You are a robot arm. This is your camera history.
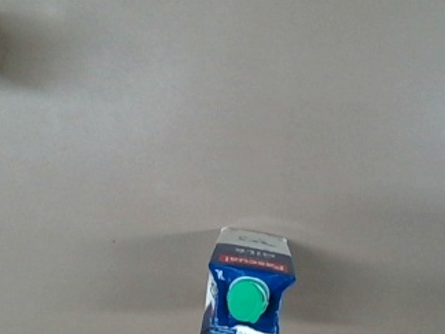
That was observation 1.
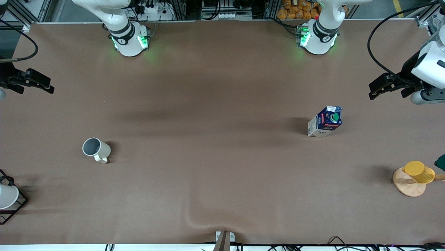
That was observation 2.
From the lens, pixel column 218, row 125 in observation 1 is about 606 millimeters away.
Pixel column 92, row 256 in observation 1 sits 620 millimeters from the camera.
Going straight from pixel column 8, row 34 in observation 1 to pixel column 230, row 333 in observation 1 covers 421 millimeters.
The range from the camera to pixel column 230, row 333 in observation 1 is 413 millimeters.
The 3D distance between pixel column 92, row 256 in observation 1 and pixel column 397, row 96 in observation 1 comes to 392 millimeters.
